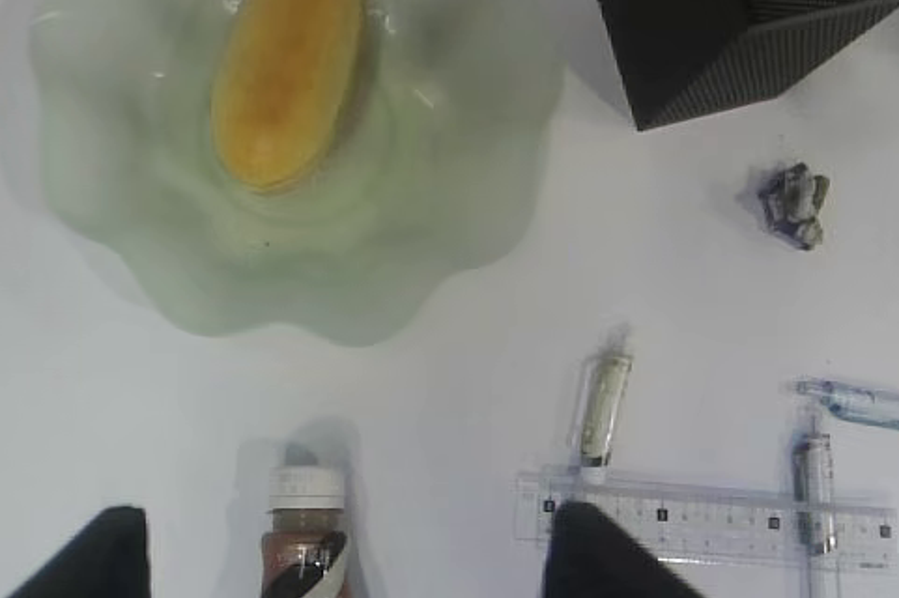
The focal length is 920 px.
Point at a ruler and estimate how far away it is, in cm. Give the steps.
Pixel: (696, 526)
Edge pixels: (701, 563), (709, 488)
Apparent span = √((709 − 701)² + (563 − 488)²) = 75 px
Real span ≈ 3.3 cm
Depth = focal length × real span ÷ apparent span = 920 × 3.3 ÷ 75 = 40.5 cm
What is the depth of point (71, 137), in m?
0.384
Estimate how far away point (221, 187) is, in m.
0.427
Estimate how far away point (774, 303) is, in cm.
43.4
